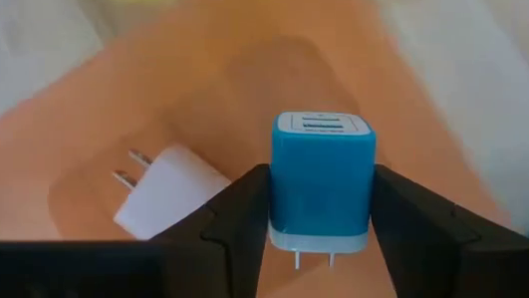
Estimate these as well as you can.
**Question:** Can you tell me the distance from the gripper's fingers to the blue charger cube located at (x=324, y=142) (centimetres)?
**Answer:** 2.1

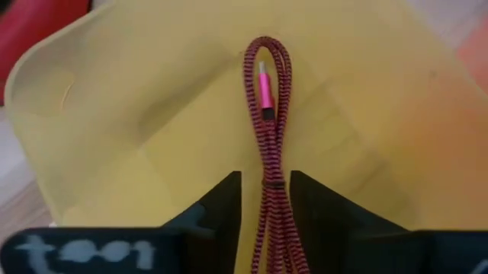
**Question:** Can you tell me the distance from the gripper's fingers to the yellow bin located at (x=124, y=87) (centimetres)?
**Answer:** 9.8

